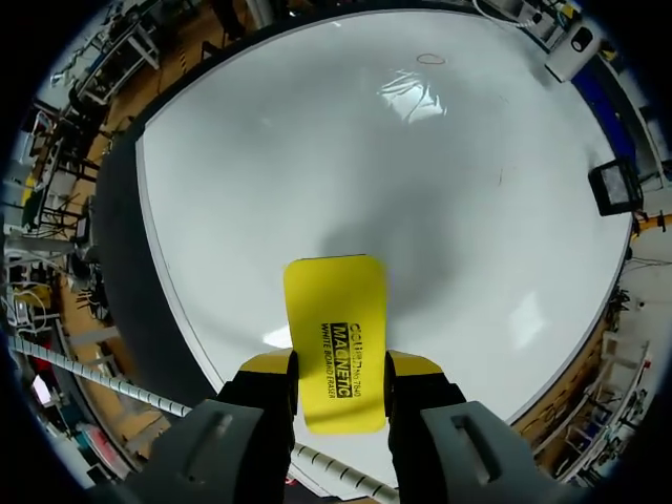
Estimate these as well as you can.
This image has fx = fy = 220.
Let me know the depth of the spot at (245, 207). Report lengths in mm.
From the viewpoint of this photo, the spot at (245, 207) is 169 mm away.

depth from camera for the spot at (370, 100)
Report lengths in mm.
The depth of the spot at (370, 100) is 169 mm.

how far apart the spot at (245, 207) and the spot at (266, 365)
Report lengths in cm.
The spot at (245, 207) and the spot at (266, 365) sit about 13.3 cm from each other.

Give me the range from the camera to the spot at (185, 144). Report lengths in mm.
From where the picture was taken, the spot at (185, 144) is about 175 mm away.

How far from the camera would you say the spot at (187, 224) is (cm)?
Seen from the camera, the spot at (187, 224) lies at a depth of 17.1 cm.

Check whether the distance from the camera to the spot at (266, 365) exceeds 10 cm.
no

